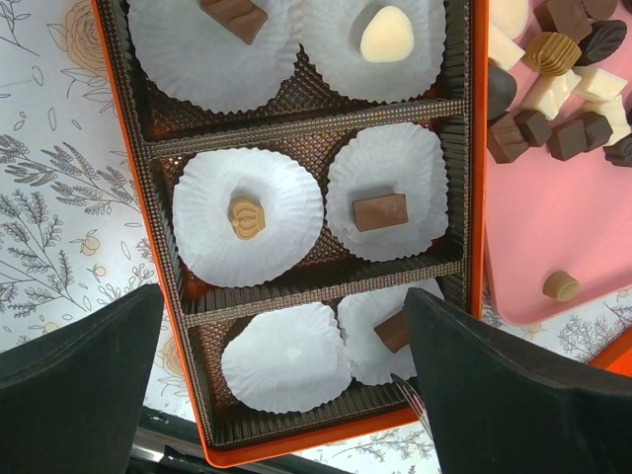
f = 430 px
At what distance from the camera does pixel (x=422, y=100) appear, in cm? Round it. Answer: 26 cm
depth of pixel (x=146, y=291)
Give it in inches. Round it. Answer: 5 in
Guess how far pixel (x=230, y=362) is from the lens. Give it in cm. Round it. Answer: 31 cm
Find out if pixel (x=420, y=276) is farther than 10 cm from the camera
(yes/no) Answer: yes
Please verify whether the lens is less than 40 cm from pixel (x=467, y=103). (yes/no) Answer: yes
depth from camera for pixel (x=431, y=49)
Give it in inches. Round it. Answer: 10 in
